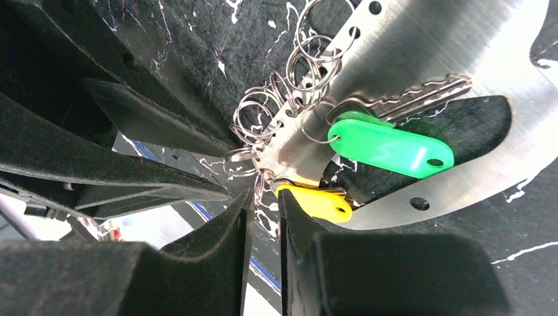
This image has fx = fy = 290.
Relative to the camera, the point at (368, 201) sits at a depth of 0.146 metres.
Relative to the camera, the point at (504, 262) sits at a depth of 0.121 metres.
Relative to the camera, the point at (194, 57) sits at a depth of 0.160 metres.
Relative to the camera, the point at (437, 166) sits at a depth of 0.111 metres.
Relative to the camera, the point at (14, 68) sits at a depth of 0.105 metres.
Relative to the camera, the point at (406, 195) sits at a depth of 0.128 metres.
